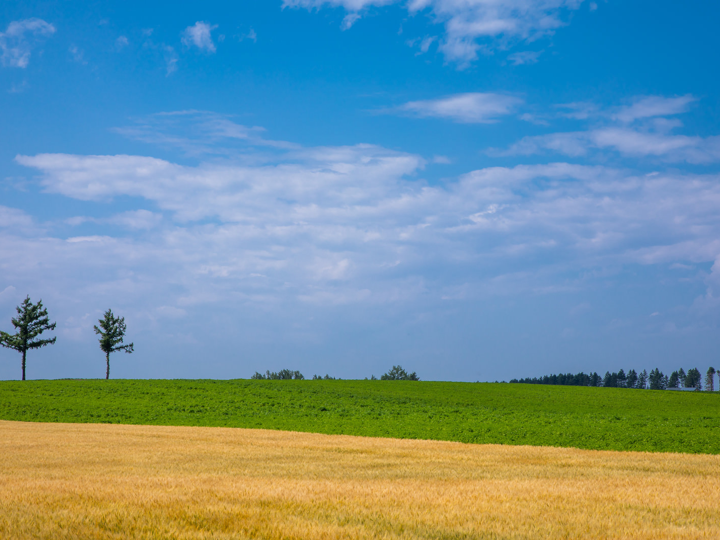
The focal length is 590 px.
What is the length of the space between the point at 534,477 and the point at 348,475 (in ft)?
16.3

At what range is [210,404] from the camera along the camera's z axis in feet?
167

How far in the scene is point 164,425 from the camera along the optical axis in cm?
3965

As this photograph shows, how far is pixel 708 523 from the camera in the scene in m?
9.94

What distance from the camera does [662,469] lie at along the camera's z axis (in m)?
18.5

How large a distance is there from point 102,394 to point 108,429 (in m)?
25.9

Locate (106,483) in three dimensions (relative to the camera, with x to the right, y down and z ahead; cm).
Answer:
(-581, 488, 1364)

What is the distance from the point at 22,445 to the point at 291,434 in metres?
13.2

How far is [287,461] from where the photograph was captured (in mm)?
19793

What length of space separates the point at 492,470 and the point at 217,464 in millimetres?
8384

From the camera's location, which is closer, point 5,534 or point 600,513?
point 5,534

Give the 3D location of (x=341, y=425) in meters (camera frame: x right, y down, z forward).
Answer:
(-1.19, 9.95, 37.82)

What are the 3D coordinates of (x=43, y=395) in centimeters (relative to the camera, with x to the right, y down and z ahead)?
(-3047, 1209, 5741)

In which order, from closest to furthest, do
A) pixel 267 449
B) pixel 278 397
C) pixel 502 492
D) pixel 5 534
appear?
pixel 5 534, pixel 502 492, pixel 267 449, pixel 278 397

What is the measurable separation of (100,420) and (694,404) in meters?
56.2

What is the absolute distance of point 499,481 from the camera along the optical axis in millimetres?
14662

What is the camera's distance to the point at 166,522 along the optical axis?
9.43 meters

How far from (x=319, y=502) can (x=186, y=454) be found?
11.9 meters

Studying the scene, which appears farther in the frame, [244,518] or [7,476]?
[7,476]

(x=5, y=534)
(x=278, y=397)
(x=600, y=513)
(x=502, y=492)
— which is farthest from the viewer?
(x=278, y=397)

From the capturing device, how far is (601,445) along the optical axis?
28318 millimetres

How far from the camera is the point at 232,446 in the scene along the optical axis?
25.2 metres

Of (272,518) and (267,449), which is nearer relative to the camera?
(272,518)
